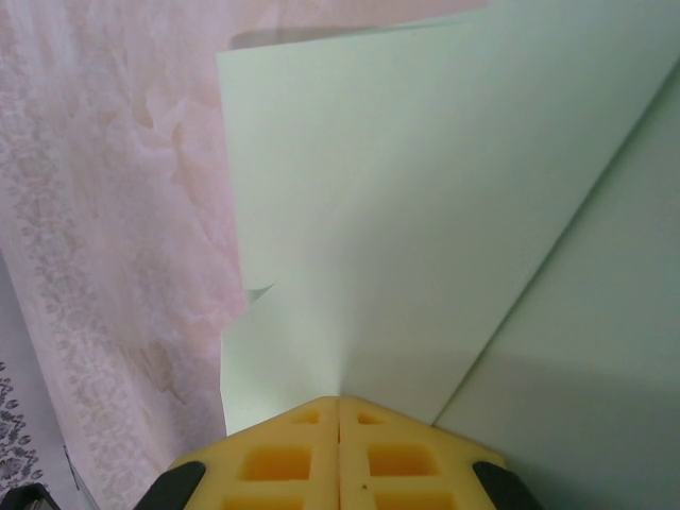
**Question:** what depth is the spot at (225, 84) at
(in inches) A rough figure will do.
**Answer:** Approximately 4in.

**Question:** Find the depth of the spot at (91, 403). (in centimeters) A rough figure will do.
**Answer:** Approximately 33cm.

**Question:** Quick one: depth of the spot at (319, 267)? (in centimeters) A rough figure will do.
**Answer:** Approximately 8cm.

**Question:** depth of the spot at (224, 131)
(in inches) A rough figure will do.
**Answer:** Approximately 4in.

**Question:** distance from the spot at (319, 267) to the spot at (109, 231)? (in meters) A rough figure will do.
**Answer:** Approximately 0.13m.

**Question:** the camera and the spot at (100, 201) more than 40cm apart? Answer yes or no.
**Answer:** No.

